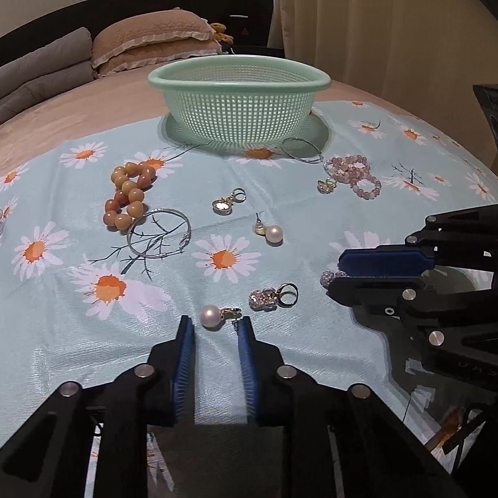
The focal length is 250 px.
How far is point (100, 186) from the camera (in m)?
0.201
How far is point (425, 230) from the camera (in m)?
0.110
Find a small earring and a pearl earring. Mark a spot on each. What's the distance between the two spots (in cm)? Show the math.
Small earring: at (273, 234), depth ≈ 16.0 cm
Pearl earring: at (210, 316), depth ≈ 12.3 cm
Offset in the image plane ≈ 6.1 cm
Depth offset = 16.0 - 12.3 = 3.7 cm
Total distance = √(offset in the image plane² + depth offset²) = √(6.1² + 3.7²) = 7.1 cm
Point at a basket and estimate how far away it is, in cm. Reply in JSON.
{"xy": [235, 99], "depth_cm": 17.7}
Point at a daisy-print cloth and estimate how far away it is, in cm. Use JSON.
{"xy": [40, 316], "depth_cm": 12.3}
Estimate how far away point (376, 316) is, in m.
0.117
